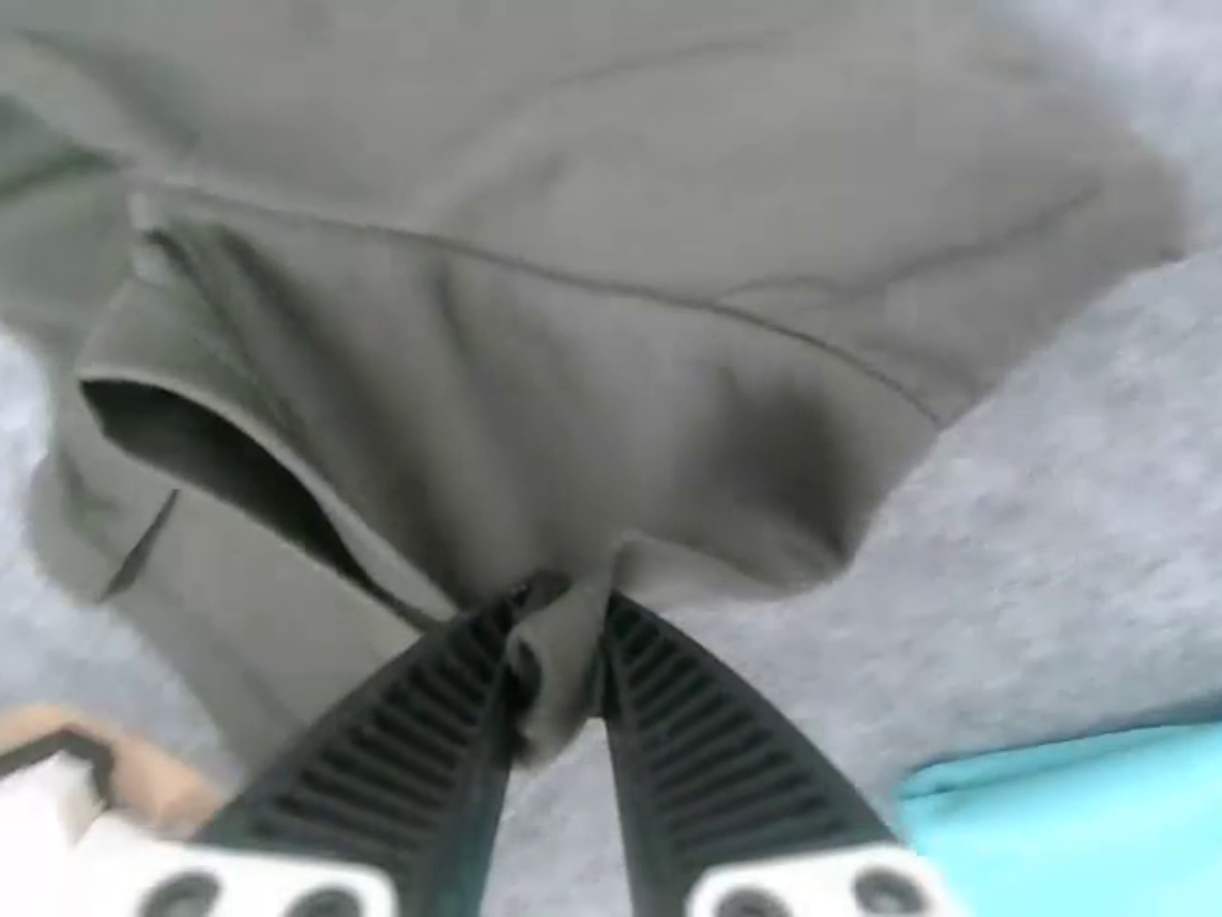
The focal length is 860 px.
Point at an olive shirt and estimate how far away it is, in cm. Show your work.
Position in the image: (417, 304)
Opposite edges: (52, 381), (993, 381)
Apparent size = 993 - 52 = 941 px
Real size ≈ 21.3 cm
Distance from the camera = focal length × real size / apparent size = 860 × 21.3 / 941 = 19.5 cm
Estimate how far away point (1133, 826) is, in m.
0.233
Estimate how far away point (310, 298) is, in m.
0.179
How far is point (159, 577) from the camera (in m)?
0.217
